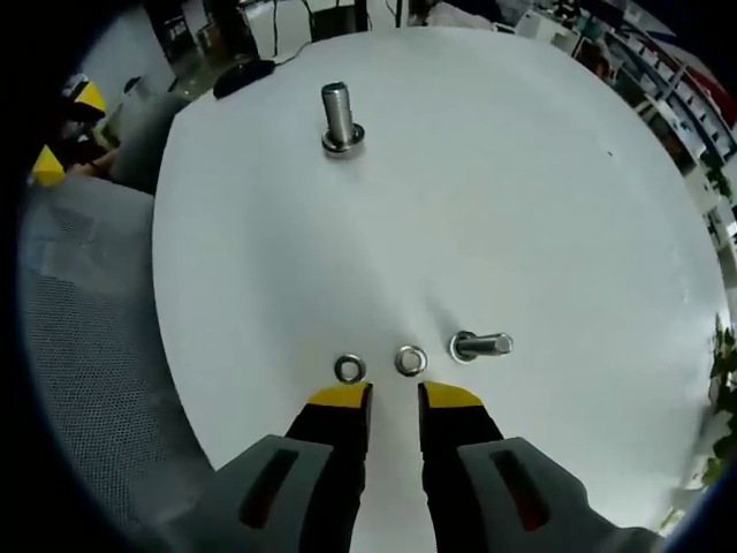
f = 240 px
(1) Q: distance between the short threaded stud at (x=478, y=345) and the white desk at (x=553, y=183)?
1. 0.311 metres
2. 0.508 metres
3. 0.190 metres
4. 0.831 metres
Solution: 3
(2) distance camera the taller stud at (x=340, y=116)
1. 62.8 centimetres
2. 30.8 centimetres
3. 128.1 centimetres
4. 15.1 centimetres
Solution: 4
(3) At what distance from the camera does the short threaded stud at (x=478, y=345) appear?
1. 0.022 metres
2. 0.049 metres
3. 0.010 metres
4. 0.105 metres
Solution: 4
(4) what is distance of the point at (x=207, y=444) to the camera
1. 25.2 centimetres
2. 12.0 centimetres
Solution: 2
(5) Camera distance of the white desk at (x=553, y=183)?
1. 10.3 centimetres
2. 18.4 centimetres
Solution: 2
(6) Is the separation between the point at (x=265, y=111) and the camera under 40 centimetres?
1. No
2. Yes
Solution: 2
